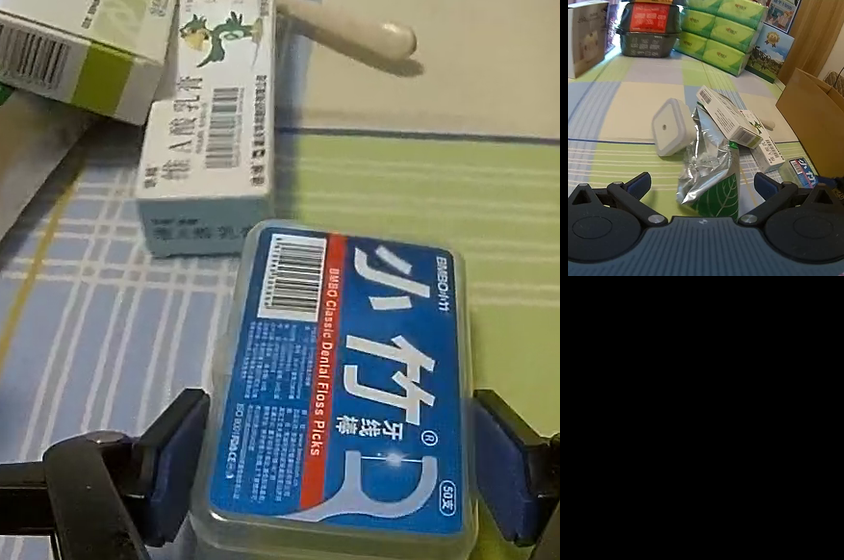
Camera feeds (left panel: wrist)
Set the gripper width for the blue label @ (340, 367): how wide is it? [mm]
42 mm
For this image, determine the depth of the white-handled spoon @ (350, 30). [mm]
278 mm
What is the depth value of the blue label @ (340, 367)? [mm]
131 mm
